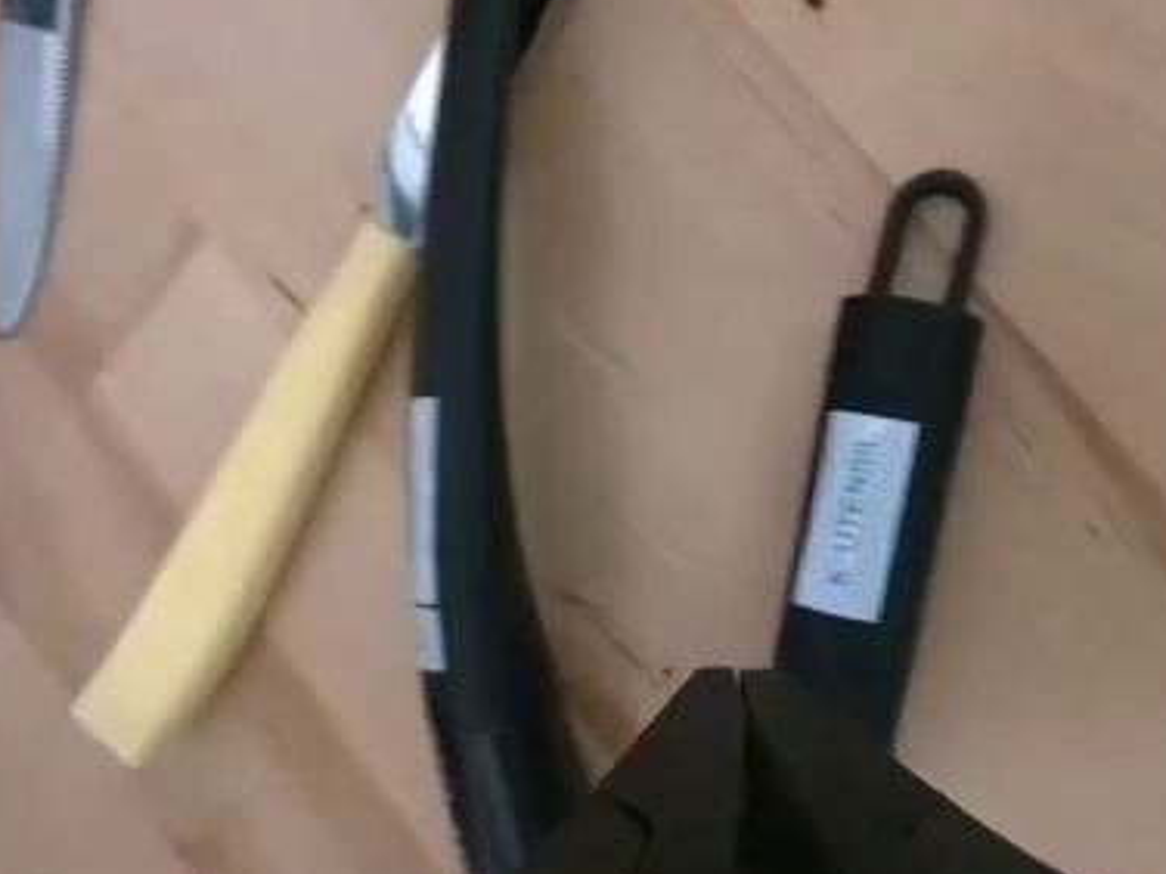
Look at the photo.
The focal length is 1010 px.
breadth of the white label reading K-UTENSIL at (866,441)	1.2 cm
